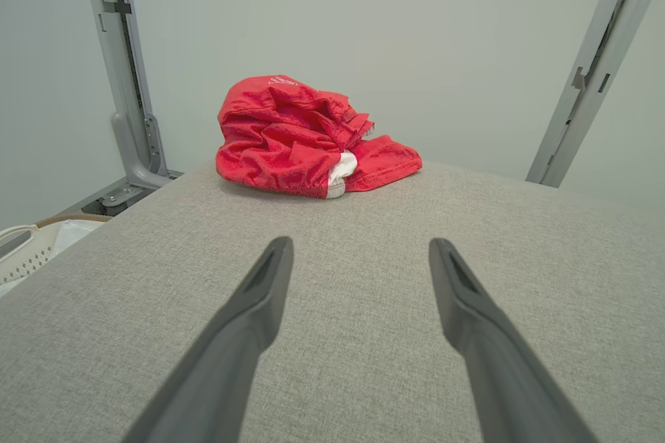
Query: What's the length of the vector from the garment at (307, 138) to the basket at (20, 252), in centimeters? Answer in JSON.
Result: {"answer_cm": 63.0}
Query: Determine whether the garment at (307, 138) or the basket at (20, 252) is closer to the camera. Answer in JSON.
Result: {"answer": "garment"}
